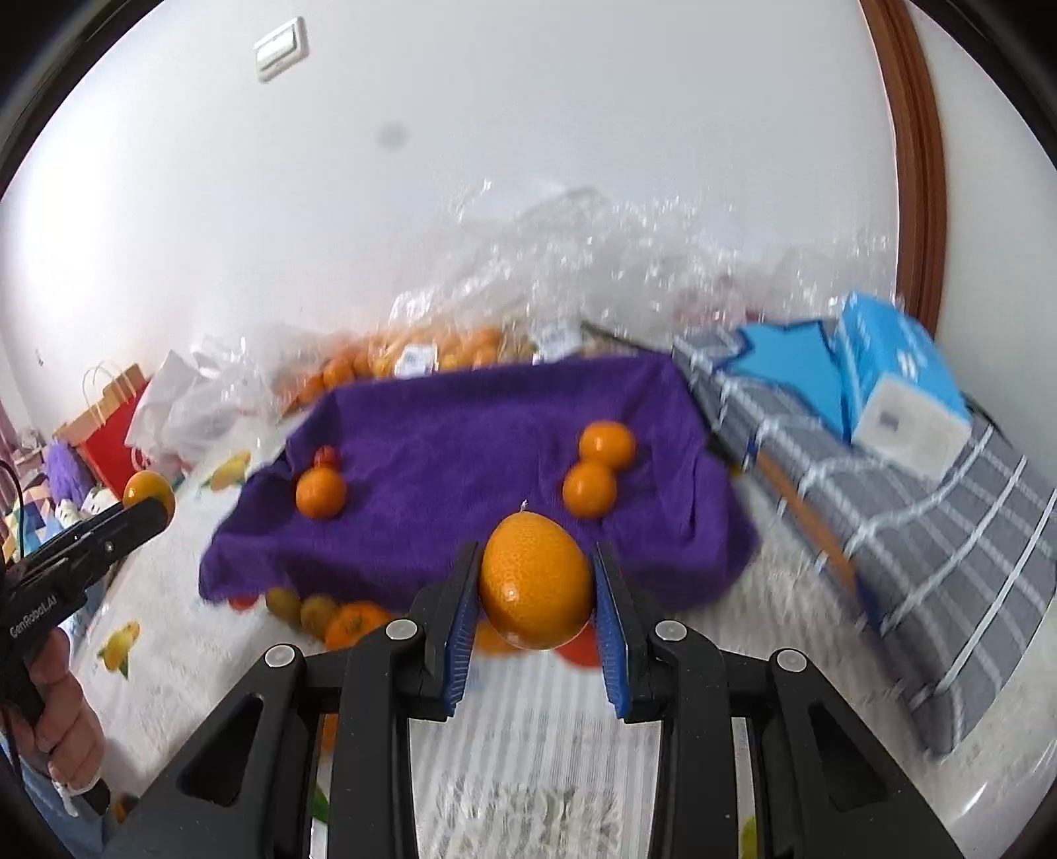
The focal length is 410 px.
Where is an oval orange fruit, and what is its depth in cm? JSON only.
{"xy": [534, 585], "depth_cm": 9.8}
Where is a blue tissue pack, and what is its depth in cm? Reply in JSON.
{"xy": [878, 368], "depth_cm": 17.8}
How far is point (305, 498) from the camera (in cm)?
25.9
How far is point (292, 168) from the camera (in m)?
0.377
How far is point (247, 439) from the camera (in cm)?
41.4
